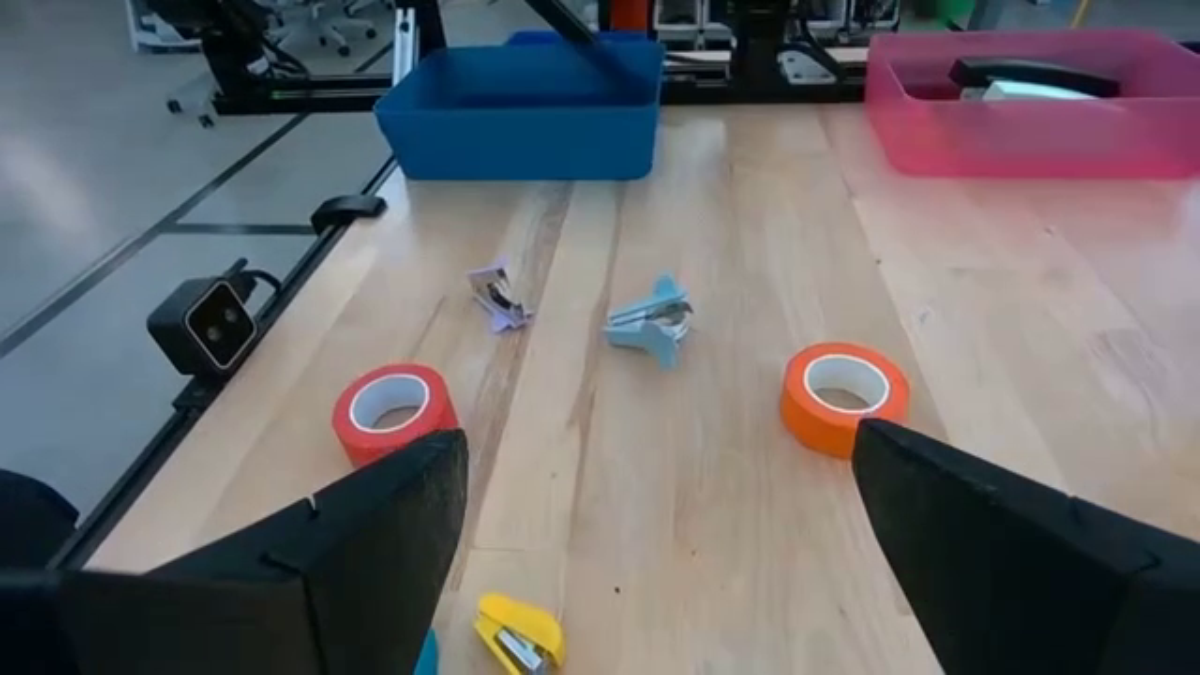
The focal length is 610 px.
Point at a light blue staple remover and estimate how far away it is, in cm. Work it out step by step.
Location: (647, 327)
Edges: (630, 304), (688, 331)
Apparent size = √((688 − 630)² + (331 − 304)²) = 64 px
Actual size ≈ 4.0 cm
Depth = focal length × actual size ÷ apparent size = 610 × 4.0 ÷ 64 = 38.1 cm
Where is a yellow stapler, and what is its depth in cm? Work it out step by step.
Location: (518, 629)
Edges: (480, 634), (561, 634)
Apparent size = 561 − 480 = 81 px
Actual size ≈ 3.2 cm
Depth = focal length × actual size ÷ apparent size = 610 × 3.2 ÷ 81 = 24.1 cm
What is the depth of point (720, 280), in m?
0.43
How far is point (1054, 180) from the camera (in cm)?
50.2
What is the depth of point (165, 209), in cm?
235.1
